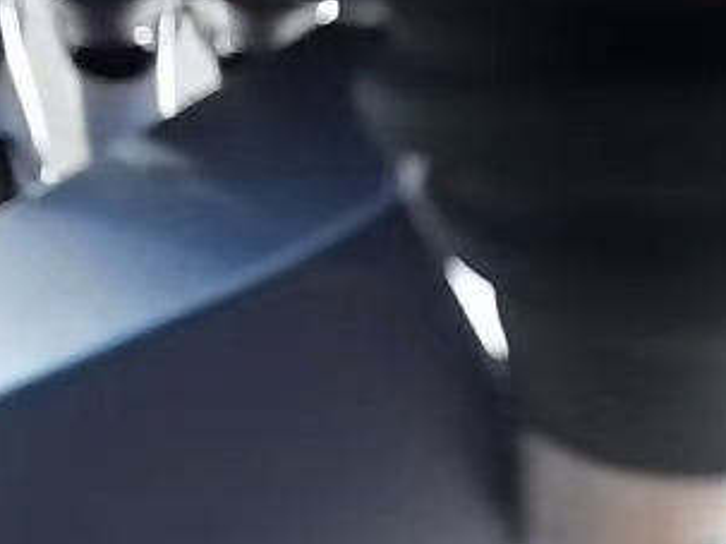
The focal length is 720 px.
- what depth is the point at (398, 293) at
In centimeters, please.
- 7.2 cm
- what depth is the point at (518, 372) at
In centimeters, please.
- 7.5 cm
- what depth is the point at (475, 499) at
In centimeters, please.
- 9.1 cm
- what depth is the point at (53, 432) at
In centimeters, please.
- 7.8 cm
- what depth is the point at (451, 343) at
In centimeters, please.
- 7.6 cm
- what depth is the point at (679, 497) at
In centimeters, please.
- 7.7 cm
